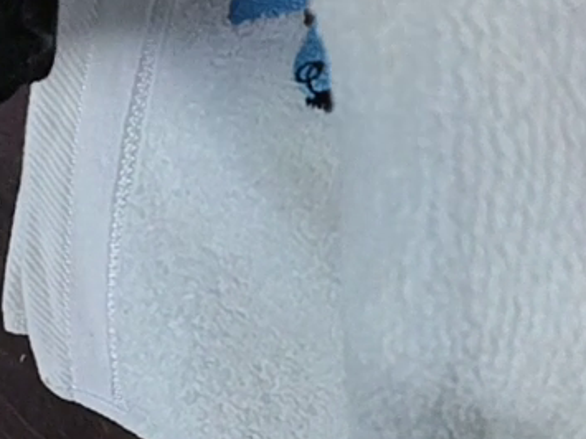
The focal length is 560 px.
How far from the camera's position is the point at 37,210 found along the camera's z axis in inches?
5.47

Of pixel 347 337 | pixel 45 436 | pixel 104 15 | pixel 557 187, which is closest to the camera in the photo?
pixel 557 187

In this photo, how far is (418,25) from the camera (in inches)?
3.00

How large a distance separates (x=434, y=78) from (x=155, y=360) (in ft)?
0.289

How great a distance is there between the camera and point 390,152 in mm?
82

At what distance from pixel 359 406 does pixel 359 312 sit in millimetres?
17

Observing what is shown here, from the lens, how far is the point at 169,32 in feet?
0.365

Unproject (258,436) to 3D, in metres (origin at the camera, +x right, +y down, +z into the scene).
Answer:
(-0.008, 0.045, 0.110)

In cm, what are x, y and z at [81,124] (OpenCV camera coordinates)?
(-5.1, -2.2, 12.6)

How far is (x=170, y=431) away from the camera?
0.126 m

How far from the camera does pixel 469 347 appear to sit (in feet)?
0.253

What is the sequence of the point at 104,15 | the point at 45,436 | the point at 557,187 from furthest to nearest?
the point at 45,436
the point at 104,15
the point at 557,187

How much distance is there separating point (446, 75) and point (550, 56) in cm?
1.5

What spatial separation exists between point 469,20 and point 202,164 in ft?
0.197

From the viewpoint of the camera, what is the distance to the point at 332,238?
0.097 meters

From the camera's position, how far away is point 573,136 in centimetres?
6.8

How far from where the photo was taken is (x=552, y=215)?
0.070 metres

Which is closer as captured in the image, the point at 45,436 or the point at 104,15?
the point at 104,15

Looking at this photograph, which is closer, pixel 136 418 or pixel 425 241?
pixel 425 241

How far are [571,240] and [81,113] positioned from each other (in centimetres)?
10.9

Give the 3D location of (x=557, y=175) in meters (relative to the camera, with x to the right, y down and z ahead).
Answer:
(0.035, -0.006, 0.069)

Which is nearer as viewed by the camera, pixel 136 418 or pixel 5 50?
pixel 5 50

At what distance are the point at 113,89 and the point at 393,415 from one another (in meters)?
0.090
